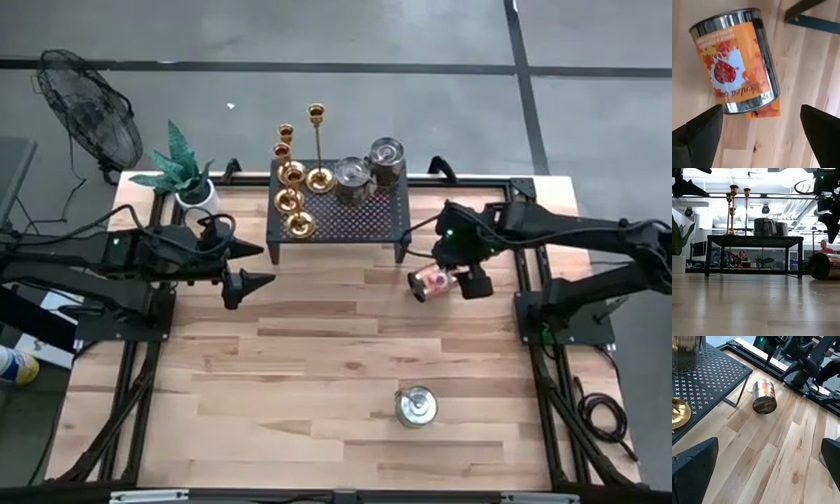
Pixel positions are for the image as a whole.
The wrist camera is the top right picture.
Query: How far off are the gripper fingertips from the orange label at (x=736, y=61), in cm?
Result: 5.1 centimeters
